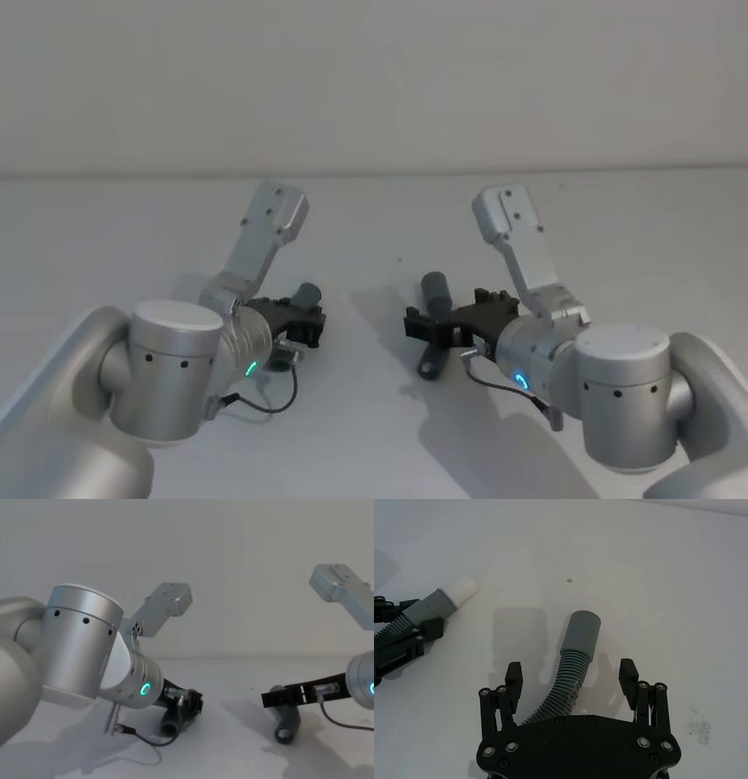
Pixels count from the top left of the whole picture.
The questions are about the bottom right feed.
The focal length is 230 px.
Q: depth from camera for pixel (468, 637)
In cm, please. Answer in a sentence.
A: Pixel (468, 637) is at a depth of 21.1 centimetres.
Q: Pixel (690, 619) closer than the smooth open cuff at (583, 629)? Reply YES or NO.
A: NO
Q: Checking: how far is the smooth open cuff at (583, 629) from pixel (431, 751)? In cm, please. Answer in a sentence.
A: The segment joining the smooth open cuff at (583, 629) and pixel (431, 751) has a length of 14.8 centimetres.
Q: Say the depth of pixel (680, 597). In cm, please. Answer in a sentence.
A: From the lens, pixel (680, 597) is about 22.7 centimetres away.
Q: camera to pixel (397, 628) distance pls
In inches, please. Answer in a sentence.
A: The distance between the lens and pixel (397, 628) is 7.2 inches.
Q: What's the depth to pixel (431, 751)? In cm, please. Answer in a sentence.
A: The camera sees pixel (431, 751) at a depth of 17.2 centimetres.
